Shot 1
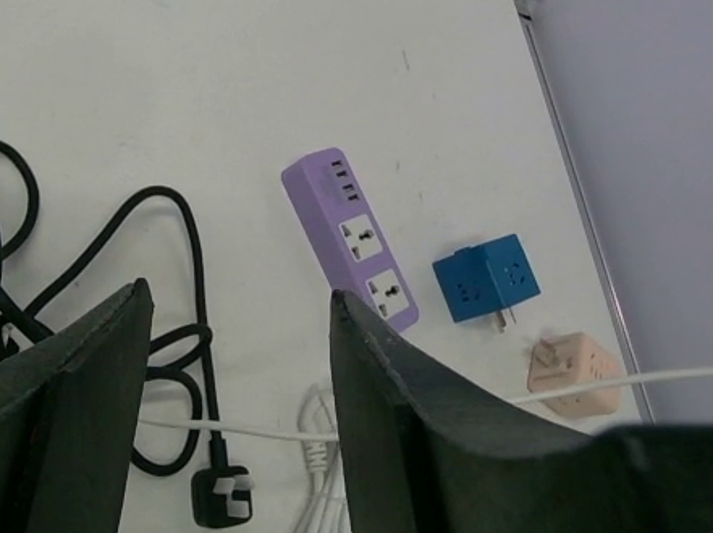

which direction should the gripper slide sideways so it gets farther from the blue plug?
left
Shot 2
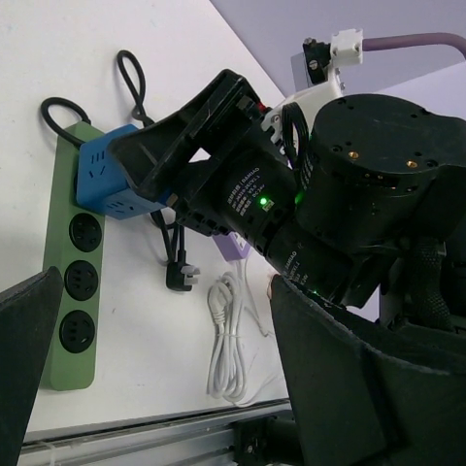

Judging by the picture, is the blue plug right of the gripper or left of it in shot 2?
left
